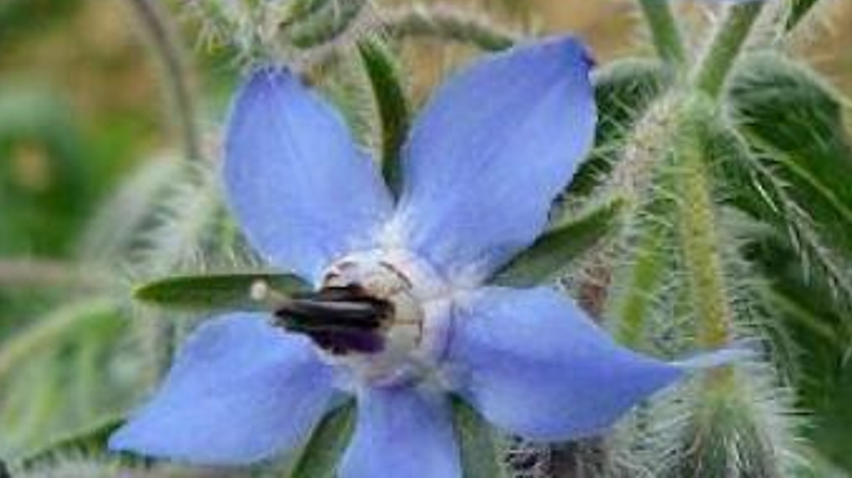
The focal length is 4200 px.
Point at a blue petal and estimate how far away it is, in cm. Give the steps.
Position in the image: (554, 366)
Edge pixels: (453, 345), (735, 358)
Apparent size = √((735 - 453)² + (358 - 345)²) = 282 px
Actual size ≈ 1.2 cm
Depth = focal length × actual size / apparent size = 4200 × 1.2 / 282 = 17.9 cm
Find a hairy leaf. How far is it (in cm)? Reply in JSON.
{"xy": [815, 179], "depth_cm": 19.8}
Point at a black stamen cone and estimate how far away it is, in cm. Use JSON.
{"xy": [338, 318], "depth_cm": 17.5}
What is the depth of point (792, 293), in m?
0.21
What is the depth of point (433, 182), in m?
0.18
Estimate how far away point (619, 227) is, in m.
0.18
